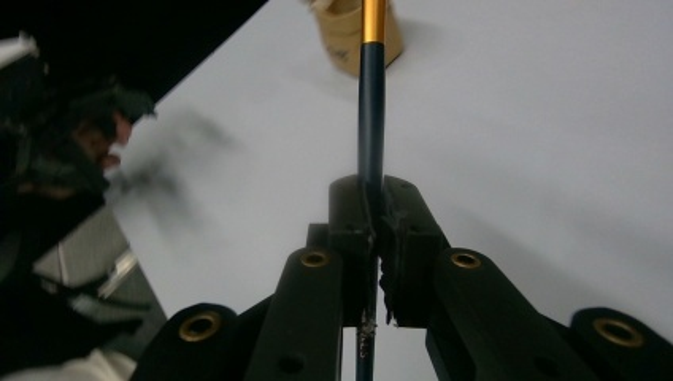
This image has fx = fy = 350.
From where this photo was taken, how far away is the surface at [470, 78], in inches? 12.2 inches
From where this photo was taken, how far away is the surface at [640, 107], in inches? 9.3 inches
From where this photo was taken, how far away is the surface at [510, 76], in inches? 11.5 inches
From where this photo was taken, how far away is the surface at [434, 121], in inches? 11.8 inches
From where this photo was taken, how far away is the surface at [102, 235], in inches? 59.6 inches
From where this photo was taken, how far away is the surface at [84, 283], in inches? 54.8 inches
